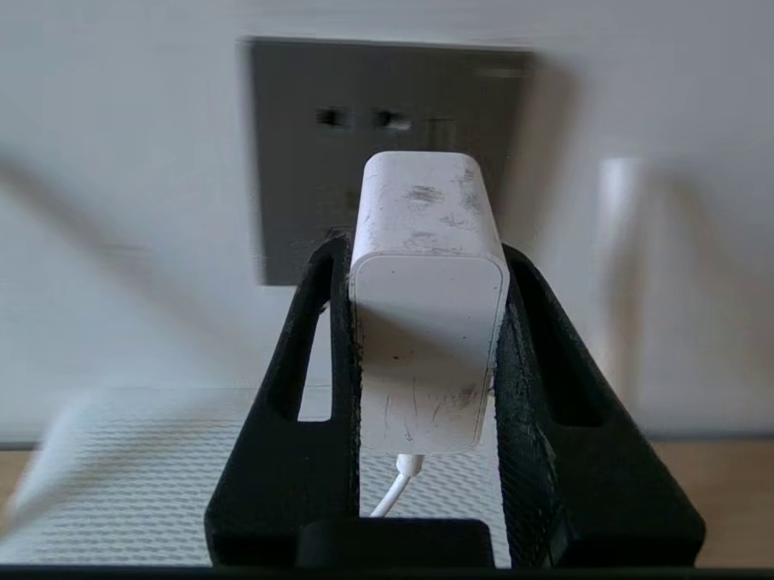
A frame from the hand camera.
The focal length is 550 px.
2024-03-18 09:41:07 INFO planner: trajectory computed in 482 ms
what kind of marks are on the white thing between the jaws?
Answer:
dark scuffs and smudges
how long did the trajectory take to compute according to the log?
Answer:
it took 482 ms.
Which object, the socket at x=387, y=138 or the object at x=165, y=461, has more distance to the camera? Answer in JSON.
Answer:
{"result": "object at x=165, y=461"}
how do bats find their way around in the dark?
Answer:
most bats use echolocation, making high-pitched sounds and listening for the echoes.
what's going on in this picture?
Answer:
a black gripper is holding a white power adapter with a cable in front of a dark grey wall socket.
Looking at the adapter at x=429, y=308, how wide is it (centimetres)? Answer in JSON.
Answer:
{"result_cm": 2.8}
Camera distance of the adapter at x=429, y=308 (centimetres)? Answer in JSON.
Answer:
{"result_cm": 10.5}
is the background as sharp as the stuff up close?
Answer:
no, the background looks blurry while the things up close are clearer.
